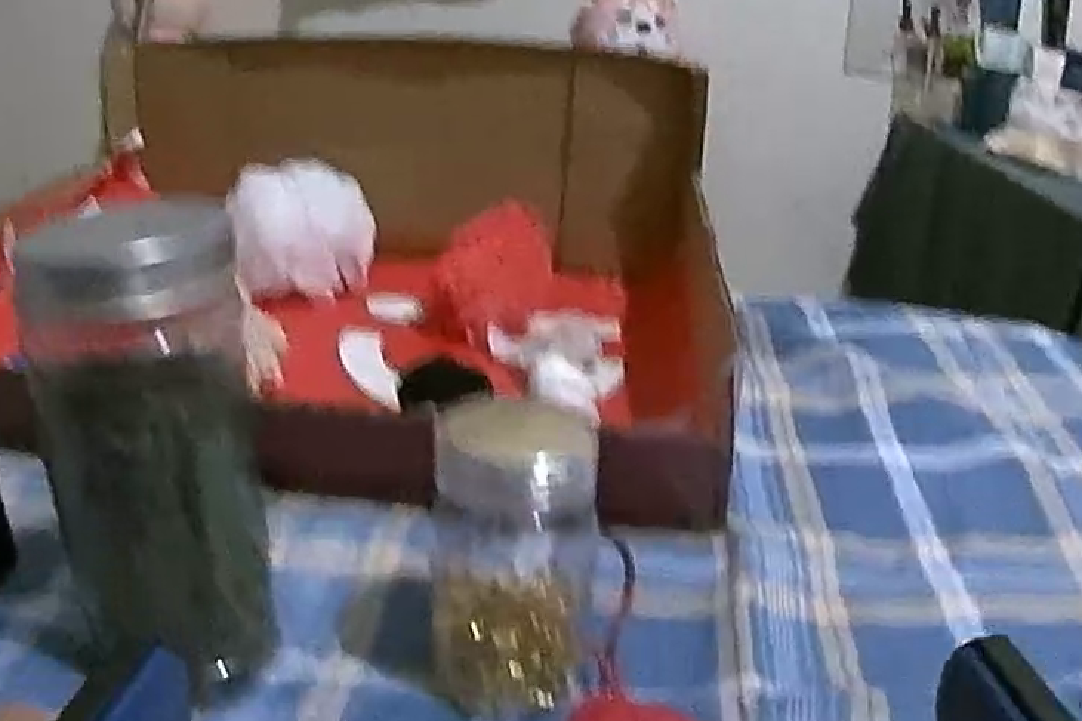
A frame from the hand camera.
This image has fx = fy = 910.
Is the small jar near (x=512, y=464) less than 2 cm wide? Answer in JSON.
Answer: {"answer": false}
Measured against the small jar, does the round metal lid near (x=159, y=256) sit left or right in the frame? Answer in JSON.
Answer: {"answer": "left"}
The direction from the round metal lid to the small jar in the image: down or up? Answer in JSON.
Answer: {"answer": "down"}
